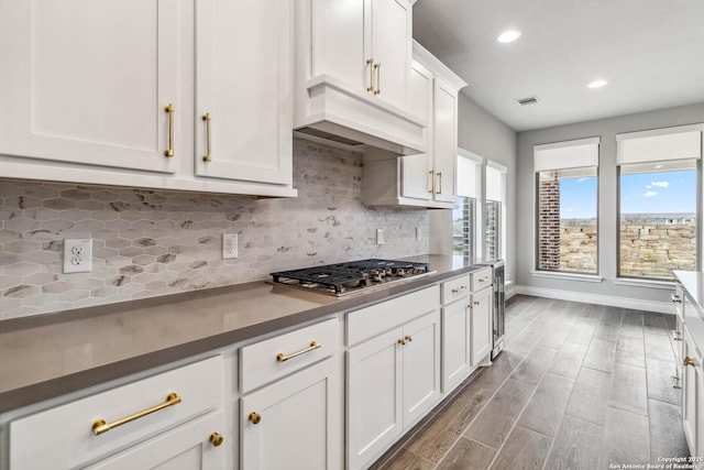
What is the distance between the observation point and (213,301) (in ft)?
4.45

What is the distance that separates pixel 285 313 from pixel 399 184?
1450 mm

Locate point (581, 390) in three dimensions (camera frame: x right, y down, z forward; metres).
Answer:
(1.69, 1.15, 2.49)

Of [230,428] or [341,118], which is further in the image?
[341,118]

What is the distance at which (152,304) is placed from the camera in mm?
1300

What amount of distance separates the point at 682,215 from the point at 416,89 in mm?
4557

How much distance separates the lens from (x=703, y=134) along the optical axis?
4277 millimetres

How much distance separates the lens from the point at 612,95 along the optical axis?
4055 millimetres

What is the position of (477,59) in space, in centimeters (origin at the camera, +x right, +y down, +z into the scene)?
(120, -166, 321)

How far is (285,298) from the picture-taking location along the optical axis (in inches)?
55.3

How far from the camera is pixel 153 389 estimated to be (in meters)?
0.84

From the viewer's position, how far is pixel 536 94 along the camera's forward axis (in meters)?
4.03

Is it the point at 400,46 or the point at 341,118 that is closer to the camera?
the point at 341,118

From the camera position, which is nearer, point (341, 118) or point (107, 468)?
point (107, 468)

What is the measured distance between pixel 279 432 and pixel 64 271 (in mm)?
952

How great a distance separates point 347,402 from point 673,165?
5.60 meters

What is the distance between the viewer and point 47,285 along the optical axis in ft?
3.84

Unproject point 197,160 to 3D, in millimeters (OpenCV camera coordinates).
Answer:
(-569, -276, 1243)

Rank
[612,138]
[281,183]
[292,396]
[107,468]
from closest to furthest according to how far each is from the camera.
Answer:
[107,468], [292,396], [281,183], [612,138]

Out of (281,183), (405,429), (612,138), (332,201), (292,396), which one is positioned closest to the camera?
(292,396)

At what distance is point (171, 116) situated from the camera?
1.16 m

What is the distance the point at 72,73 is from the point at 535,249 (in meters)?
6.06

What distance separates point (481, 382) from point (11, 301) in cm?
275
